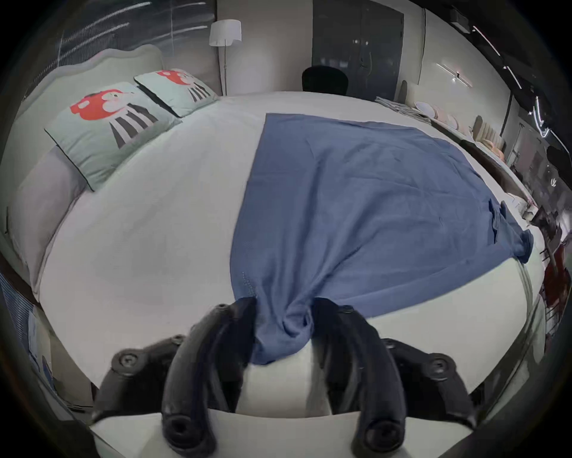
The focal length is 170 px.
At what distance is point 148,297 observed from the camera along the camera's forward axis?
0.115 meters

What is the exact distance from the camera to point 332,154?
0.251 meters

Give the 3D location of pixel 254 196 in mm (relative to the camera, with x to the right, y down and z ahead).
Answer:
(-36, -37, 189)

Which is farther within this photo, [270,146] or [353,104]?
[353,104]

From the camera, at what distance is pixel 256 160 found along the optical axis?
0.238 meters

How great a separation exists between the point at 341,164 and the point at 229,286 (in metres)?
0.218

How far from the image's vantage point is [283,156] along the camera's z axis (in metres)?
0.244

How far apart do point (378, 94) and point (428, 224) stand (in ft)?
10.122

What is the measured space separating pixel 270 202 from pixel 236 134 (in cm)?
23.9

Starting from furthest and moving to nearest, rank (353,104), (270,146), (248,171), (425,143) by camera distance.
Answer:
(353,104)
(425,143)
(270,146)
(248,171)

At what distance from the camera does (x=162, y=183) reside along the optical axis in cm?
21.2

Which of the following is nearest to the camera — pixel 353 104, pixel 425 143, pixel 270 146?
pixel 270 146

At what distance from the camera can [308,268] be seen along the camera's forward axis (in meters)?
0.146

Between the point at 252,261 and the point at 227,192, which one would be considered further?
the point at 227,192

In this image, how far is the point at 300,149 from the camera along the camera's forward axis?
10.24 inches

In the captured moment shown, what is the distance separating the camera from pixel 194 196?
0.190 metres

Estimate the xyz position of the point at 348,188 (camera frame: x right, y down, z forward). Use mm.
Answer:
(77, -50, 197)

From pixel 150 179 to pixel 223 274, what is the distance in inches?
9.52

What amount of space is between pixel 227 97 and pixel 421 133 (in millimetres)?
1145

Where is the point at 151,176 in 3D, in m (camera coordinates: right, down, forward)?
(-0.239, -0.092, 0.230)

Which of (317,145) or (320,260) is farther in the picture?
(317,145)

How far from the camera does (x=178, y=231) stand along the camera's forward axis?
15.9cm

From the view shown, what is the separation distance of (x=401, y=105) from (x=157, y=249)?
150.9 centimetres
